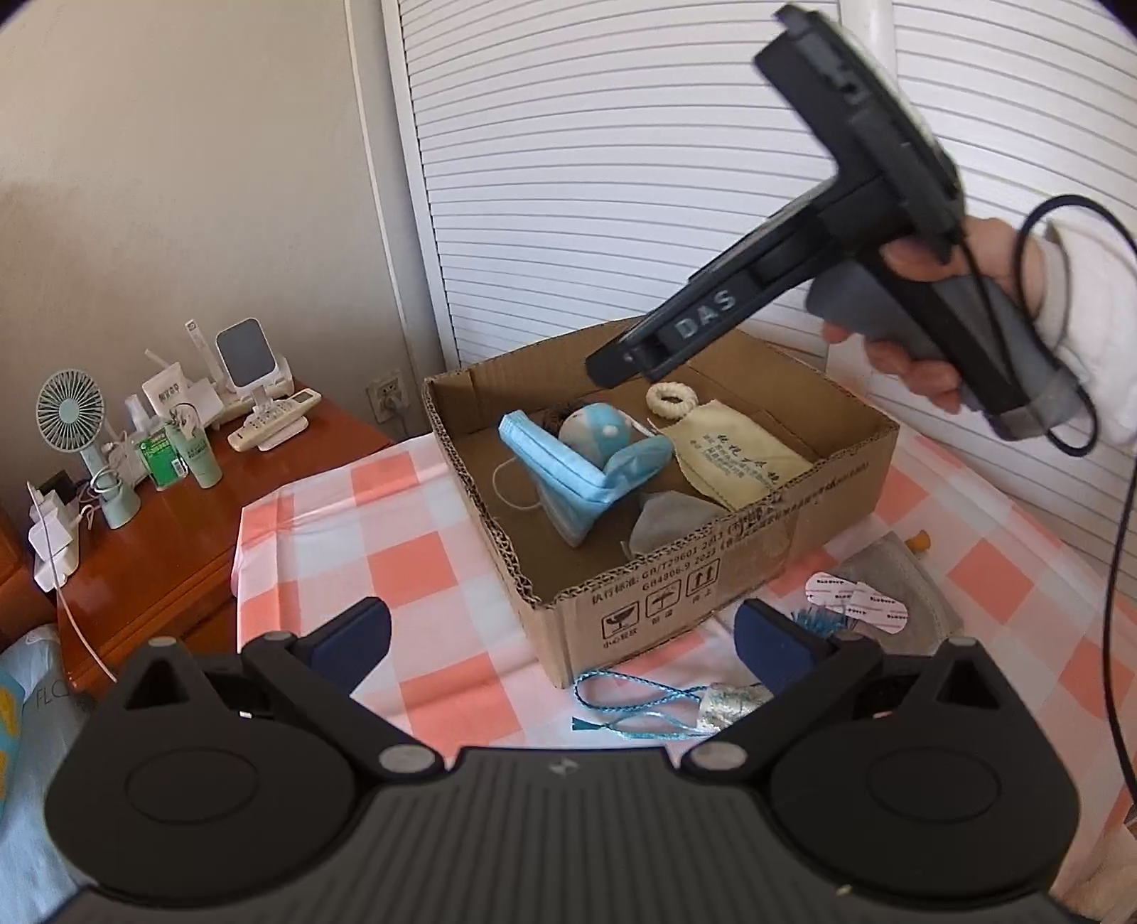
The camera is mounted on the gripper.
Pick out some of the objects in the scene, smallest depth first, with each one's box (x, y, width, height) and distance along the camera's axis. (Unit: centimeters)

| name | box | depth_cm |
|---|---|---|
| cardboard box | [424, 321, 474, 366] | 22.8 |
| gray cloth pouch | [832, 532, 131, 123] | 28.2 |
| gray cloth pouch | [622, 491, 107, 69] | 29.5 |
| light blue cloth | [499, 411, 174, 136] | 30.6 |
| beige cloth pouch | [661, 400, 151, 111] | 36.7 |
| cream scrunchie | [646, 382, 53, 38] | 44.8 |
| green plastic bottle | [163, 404, 59, 85] | 50.3 |
| white remote control | [228, 388, 94, 64] | 59.1 |

